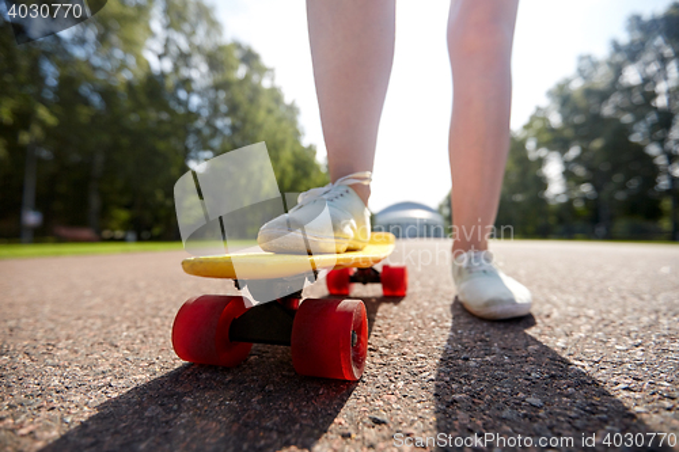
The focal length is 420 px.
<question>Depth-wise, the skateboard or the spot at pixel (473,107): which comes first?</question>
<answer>The skateboard</answer>
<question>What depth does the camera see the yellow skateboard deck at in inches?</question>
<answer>17.3 inches</answer>
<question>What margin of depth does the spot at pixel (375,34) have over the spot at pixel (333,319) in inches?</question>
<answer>9.4 inches</answer>
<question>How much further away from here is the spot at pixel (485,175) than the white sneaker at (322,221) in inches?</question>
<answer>8.6 inches</answer>
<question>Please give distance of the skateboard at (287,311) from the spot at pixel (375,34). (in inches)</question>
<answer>18.7 inches</answer>
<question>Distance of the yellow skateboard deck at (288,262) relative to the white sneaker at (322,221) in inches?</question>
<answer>4.7 inches</answer>
